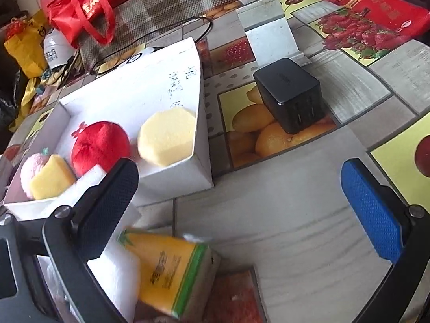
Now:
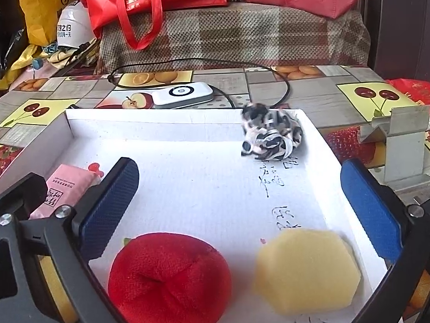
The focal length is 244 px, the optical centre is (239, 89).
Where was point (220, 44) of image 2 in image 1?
[165, 13]
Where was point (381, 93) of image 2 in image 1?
[287, 1]
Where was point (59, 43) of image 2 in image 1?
[51, 66]
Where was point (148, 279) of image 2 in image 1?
[84, 143]
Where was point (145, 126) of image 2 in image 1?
[106, 87]
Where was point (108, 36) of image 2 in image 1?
[83, 43]
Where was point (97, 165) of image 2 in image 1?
[83, 123]
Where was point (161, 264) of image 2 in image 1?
[89, 134]
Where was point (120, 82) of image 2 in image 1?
[99, 71]
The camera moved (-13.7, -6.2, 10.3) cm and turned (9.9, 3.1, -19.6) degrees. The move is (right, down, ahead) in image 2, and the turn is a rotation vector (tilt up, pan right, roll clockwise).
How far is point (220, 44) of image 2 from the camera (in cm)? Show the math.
Same point in image 1: (165, 13)
Lens distortion: too large to triangulate
Depth ~ 58.4 cm
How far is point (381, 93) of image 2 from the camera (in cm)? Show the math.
Same point in image 1: (287, 1)
Lens distortion: too large to triangulate
Depth ~ 36.9 cm
